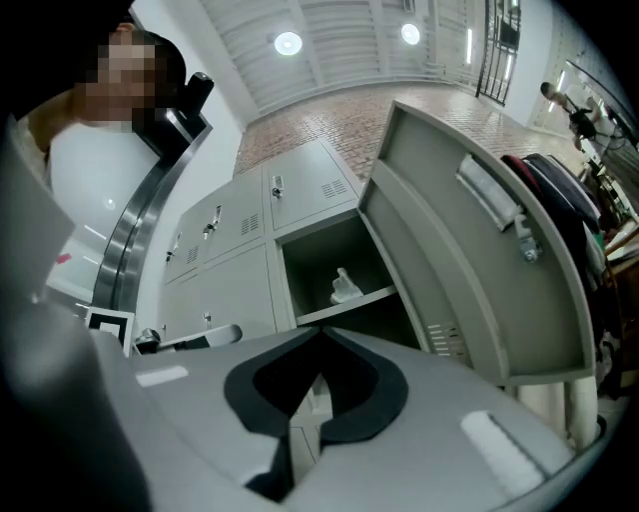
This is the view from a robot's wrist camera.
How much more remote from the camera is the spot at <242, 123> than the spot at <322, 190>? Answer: 1927 mm
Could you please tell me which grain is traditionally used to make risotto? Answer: Short-grain rice, such as Arborio.
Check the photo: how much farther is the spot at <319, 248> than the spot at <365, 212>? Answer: 120 mm
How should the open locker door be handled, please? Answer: Please swing it gently on its hinges, keeping the gripper clear of the edge so nothing gets pinched.
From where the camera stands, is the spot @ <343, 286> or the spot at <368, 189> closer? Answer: The spot at <368, 189>
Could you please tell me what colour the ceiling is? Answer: The ceiling is white.
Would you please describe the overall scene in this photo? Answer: A gripper is positioned in front of a bank of metal lockers, one of which stands open with a small pale item inside. A person is at the upper left with their face pixelated, and another person is in the background on the right. Behind the lockers there is a brick surface, and round lights shine from the ceiling above.
